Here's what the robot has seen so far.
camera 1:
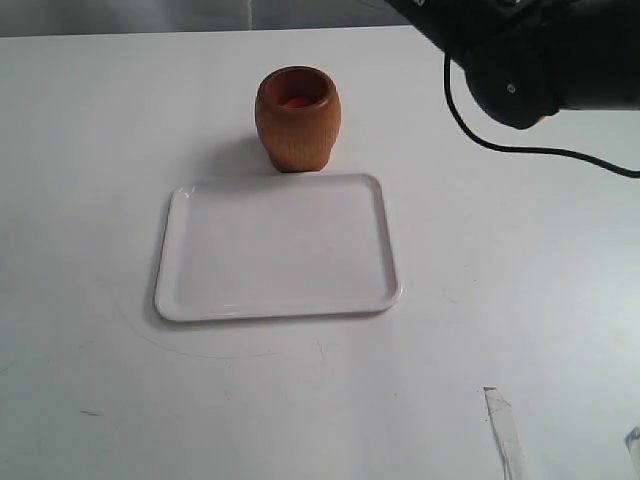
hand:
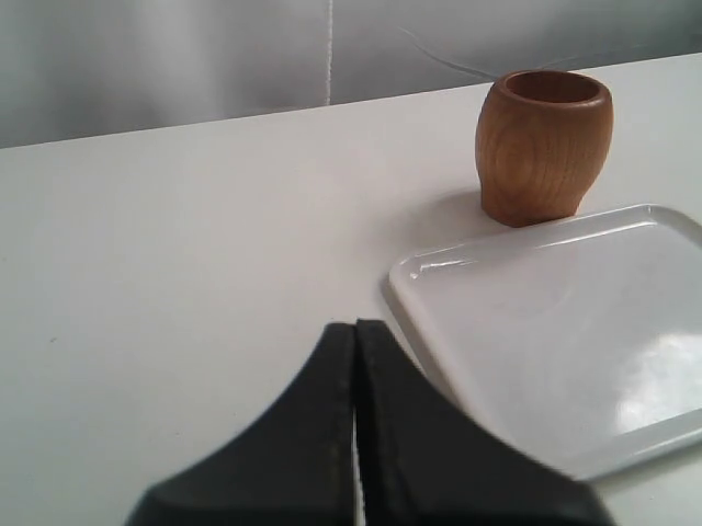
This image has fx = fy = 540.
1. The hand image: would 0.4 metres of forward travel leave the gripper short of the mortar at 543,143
Nope.
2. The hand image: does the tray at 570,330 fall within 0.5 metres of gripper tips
Yep.
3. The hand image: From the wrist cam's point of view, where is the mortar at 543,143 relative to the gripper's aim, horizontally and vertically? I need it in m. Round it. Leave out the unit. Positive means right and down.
[0.13, 0.00]
